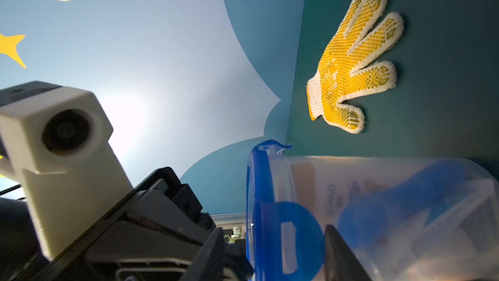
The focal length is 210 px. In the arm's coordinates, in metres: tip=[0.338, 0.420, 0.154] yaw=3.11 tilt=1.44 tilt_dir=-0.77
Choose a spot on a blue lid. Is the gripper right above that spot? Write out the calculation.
Blue lid: at (257, 191)
Spot straight below the gripper: (392, 237)
Gap right in the picture ≈ 0.006 m, ignoring height (the point only appears left of the landing spot because of the viewpoint)
Gap up in the picture ≈ 0.020 m
Picture right, in the arm's axes = (cos(yaw), sin(yaw)) = (cos(3.11), sin(3.11)) = (-1.000, 0.032)
Picture up, in the arm's axes = (-sin(yaw), cos(yaw)) = (-0.032, -1.000)
Move = gap right * picture right + gap up * picture up = 0.006 * (-1.000, 0.032) + 0.020 * (-0.032, -1.000) = (-0.007, -0.020) m
Goal = tip + move = (0.338, 0.420) + (-0.007, -0.020) = (0.331, 0.400) m
Distance to move = sqrt((-0.007)^2 + (-0.020)^2) = 0.021 m
Lined up (within 0.02 m)? 0.021 >= 0.02, so no
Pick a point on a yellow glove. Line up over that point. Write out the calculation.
Yellow glove: at (353, 59)
Spot straight below the gripper: (392, 237)
Gap right in the picture ≈ -0.118 m
Gap up in the picture ≈ 0.165 m
Picture right, in the arm's axes = (cos(yaw), sin(yaw)) = (cos(3.11), sin(3.11)) = (-1.000, 0.032)
Picture up, in the arm's axes = (-sin(yaw), cos(yaw)) = (-0.032, -1.000)
Move = gap right * picture right + gap up * picture up = -0.118 * (-1.000, 0.032) + 0.165 * (-0.032, -1.000) = (0.113, -0.169) m
Goal = tip + move = (0.338, 0.420) + (0.113, -0.169) = (0.451, 0.251) m
Distance to move = sqrt(0.113^2 + (-0.169)^2) = 0.203 m
Already lined up (within 0.02 m)? 0.203 >= 0.02, so no
